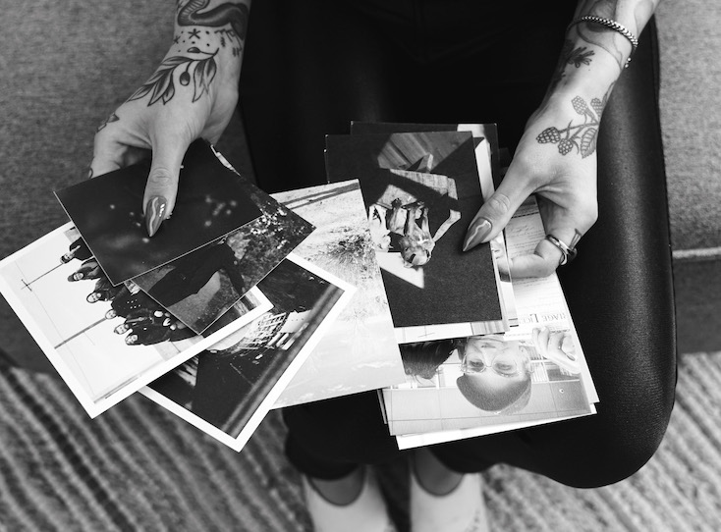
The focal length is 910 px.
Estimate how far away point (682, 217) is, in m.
0.748
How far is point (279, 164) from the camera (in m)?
0.733
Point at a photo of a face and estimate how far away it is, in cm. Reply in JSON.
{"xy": [481, 385], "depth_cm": 62.0}
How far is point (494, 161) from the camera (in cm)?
68.9
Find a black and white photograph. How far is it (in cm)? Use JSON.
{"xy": [367, 307], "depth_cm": 62.4}
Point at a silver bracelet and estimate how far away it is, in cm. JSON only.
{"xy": [612, 26], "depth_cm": 68.7}
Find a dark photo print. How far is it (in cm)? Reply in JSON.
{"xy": [177, 235], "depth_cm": 64.4}
